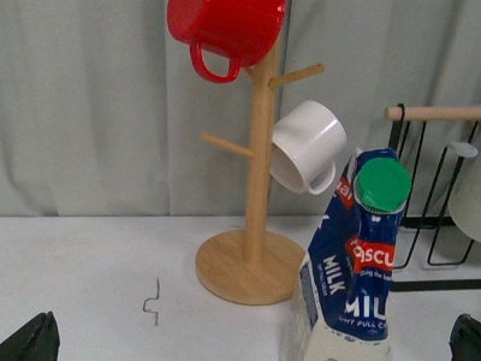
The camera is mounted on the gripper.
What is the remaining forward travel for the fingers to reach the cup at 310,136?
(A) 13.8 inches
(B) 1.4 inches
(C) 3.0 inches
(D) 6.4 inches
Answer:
A
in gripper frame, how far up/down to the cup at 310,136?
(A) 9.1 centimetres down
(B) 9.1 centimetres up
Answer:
A
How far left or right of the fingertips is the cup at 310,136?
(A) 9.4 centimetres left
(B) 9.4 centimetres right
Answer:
B
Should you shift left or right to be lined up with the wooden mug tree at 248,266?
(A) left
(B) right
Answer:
B
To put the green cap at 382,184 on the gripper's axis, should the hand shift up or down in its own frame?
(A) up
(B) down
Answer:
B
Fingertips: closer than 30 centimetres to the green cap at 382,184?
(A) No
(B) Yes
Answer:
B
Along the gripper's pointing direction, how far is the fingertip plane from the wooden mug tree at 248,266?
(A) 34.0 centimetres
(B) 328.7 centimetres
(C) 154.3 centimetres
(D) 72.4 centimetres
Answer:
A
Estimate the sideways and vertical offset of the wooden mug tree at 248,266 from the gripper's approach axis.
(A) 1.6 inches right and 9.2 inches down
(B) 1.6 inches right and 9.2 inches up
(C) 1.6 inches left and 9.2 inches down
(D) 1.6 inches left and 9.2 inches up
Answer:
A
